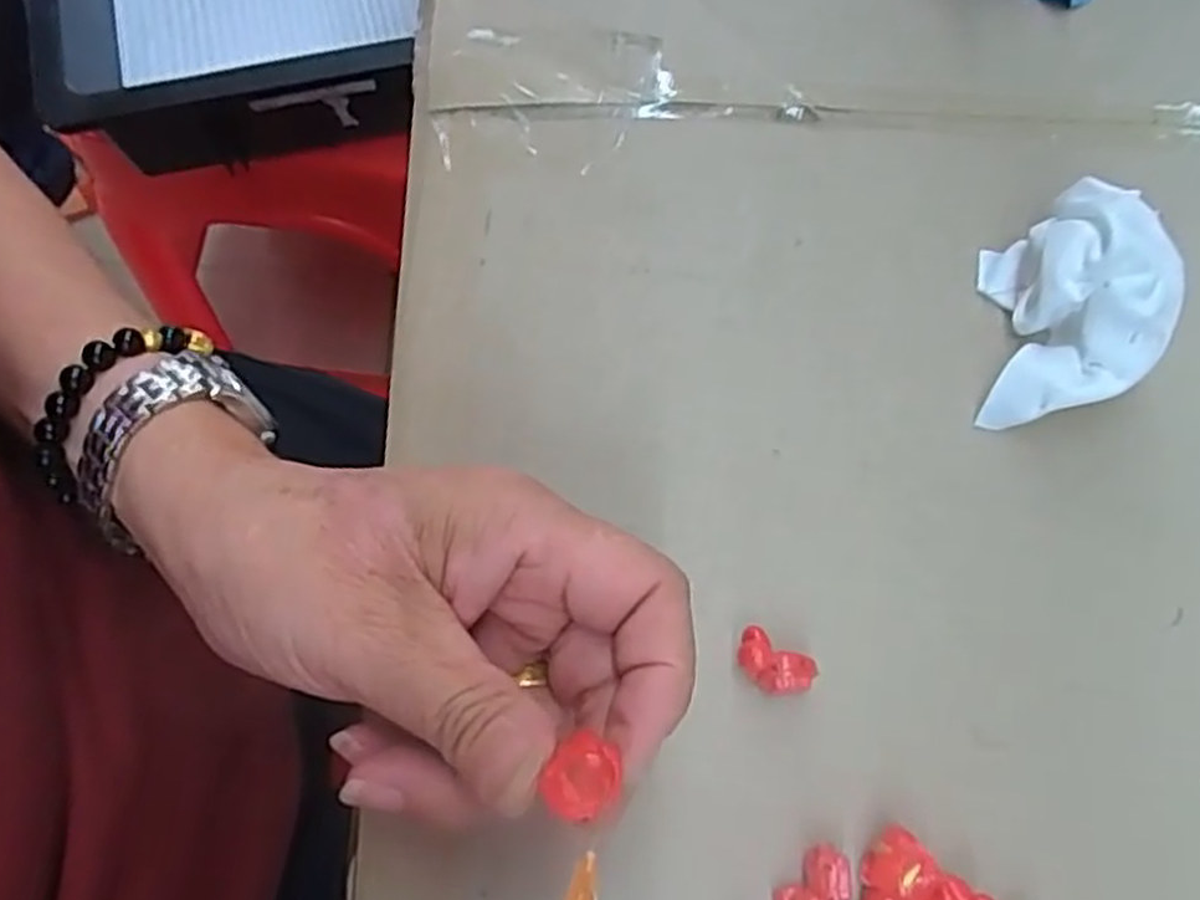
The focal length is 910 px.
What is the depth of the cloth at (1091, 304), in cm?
25.9
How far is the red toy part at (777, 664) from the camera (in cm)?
24.5
